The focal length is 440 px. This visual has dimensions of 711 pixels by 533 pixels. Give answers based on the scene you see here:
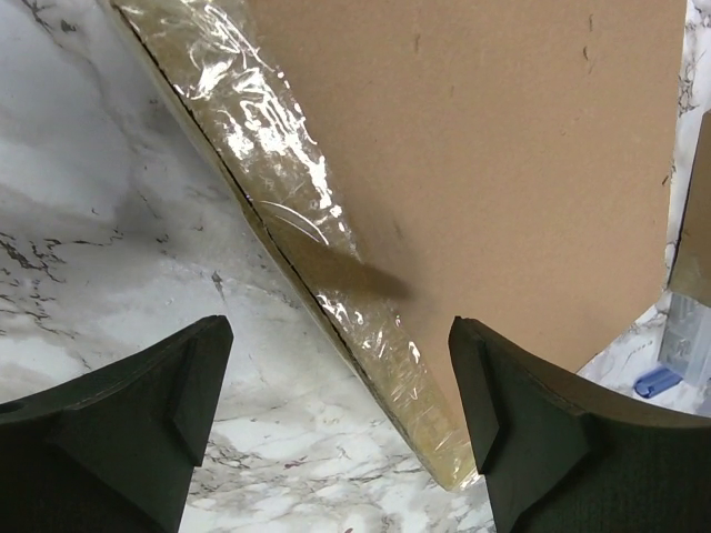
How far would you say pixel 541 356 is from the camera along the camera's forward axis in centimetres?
22.7

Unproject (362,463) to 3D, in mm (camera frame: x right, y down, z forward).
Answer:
(2, 132, 298)

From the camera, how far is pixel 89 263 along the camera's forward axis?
15.7 cm

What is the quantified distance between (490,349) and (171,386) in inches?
3.13

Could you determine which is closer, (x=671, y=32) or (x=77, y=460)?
(x=77, y=460)

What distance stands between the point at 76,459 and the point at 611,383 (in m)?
0.52

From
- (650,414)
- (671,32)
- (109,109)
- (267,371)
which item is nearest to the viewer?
(650,414)

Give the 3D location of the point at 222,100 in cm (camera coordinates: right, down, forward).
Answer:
(-3.1, -3.9, 9.9)

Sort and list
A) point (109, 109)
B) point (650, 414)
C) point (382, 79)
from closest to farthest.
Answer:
point (650, 414) < point (382, 79) < point (109, 109)

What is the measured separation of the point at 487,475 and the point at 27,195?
163 mm

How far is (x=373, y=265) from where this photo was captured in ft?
0.47

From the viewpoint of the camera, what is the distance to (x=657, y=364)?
51.5 cm

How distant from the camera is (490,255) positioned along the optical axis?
0.17 m

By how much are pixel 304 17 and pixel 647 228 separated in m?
0.21

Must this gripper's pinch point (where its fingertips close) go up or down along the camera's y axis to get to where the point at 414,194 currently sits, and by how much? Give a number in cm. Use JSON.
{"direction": "up", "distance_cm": 4.3}

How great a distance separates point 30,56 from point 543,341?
234mm

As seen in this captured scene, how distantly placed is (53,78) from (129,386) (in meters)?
0.10

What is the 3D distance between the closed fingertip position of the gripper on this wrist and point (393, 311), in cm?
2.1

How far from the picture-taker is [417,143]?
132 mm

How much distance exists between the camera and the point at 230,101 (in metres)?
0.10

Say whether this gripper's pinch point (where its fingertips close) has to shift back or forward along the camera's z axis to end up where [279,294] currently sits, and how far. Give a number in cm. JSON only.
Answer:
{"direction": "forward", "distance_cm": 5.5}

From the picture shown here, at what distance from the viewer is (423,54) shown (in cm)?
12.0

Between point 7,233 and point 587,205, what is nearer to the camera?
point 7,233

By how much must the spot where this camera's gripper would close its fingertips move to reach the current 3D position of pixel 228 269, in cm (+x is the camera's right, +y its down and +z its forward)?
(-4.9, -2.0, 3.7)

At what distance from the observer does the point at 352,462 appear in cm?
29.1

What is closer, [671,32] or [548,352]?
[671,32]

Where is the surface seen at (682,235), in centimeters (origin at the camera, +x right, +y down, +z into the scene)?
(29.2, -3.2, 38.9)
